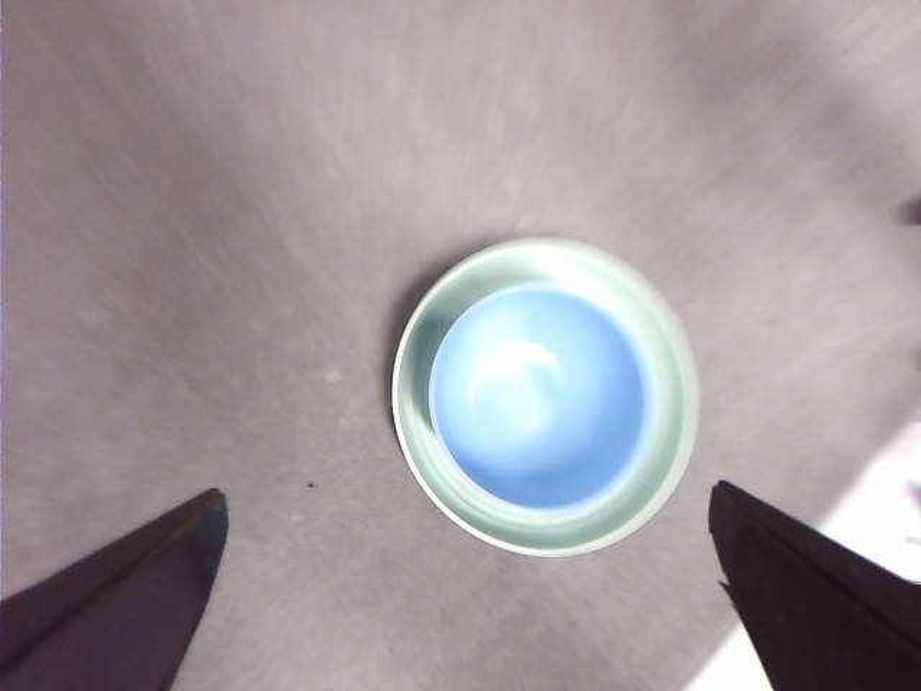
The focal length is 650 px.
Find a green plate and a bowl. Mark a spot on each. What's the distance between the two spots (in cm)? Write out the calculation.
Green plate: at (586, 272), depth: about 45.3 cm
Bowl: at (544, 377), depth: about 44.6 cm
Offset in the image plane: about 7.9 cm
Depth offset = 45.3 - 44.6 = 0.7 cm
Distance = sqrt(offset in the image plane^2 + depth offset^2) = sqrt(7.9^2 + 0.7^2) = 7.9 cm
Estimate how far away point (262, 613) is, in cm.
38.7
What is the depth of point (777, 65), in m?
0.521
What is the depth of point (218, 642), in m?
0.381
